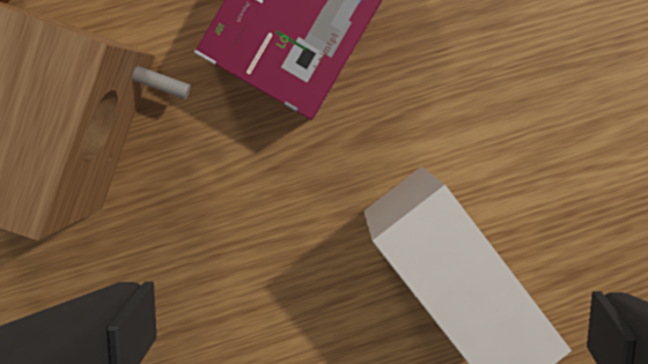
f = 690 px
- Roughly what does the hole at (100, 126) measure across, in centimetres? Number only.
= 4.1
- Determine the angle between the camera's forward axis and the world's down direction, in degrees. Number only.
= 7
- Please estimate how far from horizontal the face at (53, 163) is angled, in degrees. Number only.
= 0
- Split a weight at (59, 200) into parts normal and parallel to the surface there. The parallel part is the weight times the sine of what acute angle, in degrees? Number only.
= 90
